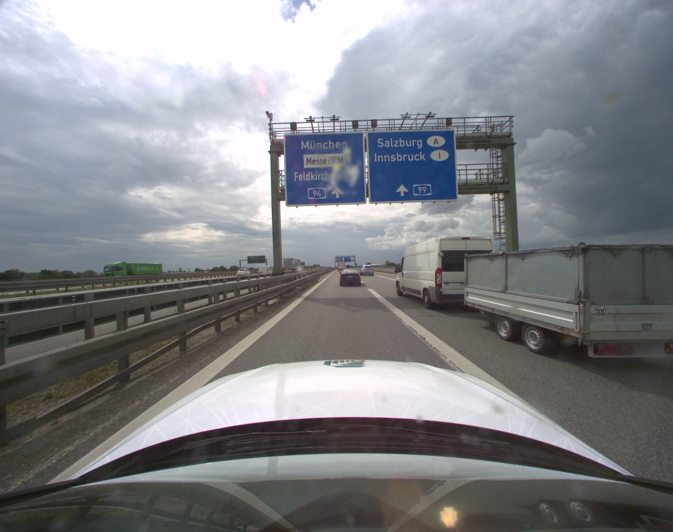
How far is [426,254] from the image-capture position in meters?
8.88

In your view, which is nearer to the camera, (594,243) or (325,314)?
(594,243)

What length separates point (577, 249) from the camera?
3.49 metres

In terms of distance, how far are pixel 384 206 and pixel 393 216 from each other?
2.92 feet

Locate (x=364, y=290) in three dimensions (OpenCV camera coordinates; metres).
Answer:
(1.48, 1.62, 16.25)

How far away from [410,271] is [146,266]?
66454 millimetres

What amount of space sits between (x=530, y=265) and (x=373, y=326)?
353cm

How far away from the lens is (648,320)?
2.89 m

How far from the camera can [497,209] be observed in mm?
17180

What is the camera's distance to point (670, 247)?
2932 mm

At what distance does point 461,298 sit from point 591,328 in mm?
3088

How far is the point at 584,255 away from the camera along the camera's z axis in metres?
3.37

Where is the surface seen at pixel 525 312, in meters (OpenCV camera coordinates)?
(3.23, 0.83, 4.42)

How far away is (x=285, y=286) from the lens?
479 inches

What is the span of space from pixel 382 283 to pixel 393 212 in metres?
8.40

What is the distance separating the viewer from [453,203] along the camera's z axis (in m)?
14.9

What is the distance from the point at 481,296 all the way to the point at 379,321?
2551 mm

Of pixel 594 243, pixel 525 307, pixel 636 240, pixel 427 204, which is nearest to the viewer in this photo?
pixel 636 240

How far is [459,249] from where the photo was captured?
7.43 m

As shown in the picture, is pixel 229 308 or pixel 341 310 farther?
pixel 341 310

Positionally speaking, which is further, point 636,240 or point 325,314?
point 325,314

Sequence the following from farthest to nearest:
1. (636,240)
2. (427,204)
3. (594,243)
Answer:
(427,204)
(594,243)
(636,240)

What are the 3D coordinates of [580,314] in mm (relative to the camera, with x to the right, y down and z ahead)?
(3287, 684, 3459)
